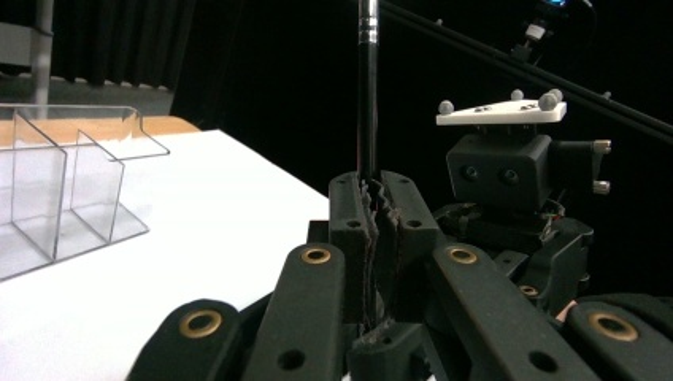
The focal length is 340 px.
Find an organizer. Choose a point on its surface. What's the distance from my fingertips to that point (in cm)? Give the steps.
Where the fingertips would meet: pixel (367, 210), depth ~ 11.2 cm
Organizer: pixel (70, 211), depth ~ 24.4 cm
Forward = object depth - fingertip depth = 24.4 - 11.2 = 13.2 cm
Right of the fingertips ~ -20.0 cm
Down from the fingertips ~ 0.9 cm
Straight-line distance = sqrt(forward**2 + right**2 + down**2) = sqrt(13.2**2 + (-20.0)**2 + 0.9**2) = 24.0 cm
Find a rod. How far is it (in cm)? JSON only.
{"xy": [367, 26], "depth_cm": 10.7}
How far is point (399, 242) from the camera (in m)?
0.077
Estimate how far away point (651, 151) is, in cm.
87.0
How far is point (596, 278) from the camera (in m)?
0.971
